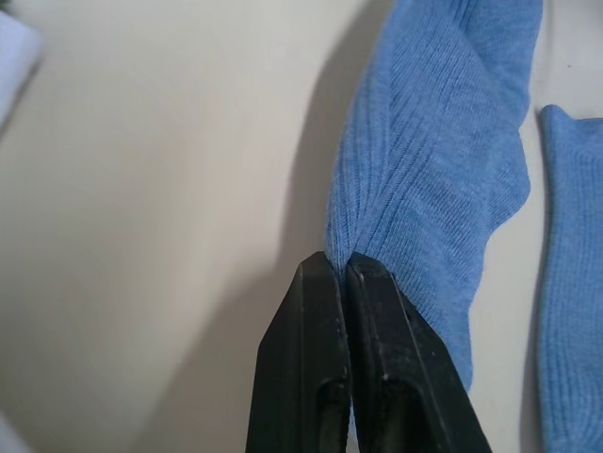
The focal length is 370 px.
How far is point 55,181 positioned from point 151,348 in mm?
47

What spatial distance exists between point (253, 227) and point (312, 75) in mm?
61

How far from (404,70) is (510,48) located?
71 millimetres

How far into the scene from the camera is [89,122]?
0.097 metres

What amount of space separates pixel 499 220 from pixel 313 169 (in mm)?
78

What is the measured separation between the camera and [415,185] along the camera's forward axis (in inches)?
4.33

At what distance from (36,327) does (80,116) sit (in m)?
0.053

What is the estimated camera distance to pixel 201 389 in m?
0.088

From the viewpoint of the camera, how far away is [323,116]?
0.124 metres

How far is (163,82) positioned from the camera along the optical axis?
10.9cm

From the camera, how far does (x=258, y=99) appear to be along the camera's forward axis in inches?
4.71

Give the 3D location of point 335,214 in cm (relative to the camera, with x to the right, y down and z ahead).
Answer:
(0.9, -0.3, 9.7)

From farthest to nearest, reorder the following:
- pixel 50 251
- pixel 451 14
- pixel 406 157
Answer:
pixel 451 14
pixel 406 157
pixel 50 251

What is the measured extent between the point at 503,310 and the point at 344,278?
0.270 feet

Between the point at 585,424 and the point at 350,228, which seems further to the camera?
the point at 585,424

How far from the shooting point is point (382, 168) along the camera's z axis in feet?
0.353

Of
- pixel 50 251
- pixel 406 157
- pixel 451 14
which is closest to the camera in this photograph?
pixel 50 251

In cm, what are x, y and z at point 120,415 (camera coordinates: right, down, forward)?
(-3.9, 4.1, 8.0)

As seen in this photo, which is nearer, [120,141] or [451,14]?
[120,141]

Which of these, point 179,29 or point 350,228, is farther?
point 179,29

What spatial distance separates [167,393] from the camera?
8.5 cm

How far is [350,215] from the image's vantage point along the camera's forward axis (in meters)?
0.098

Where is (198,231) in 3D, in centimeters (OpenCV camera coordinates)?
(-2.7, 0.2, 10.0)
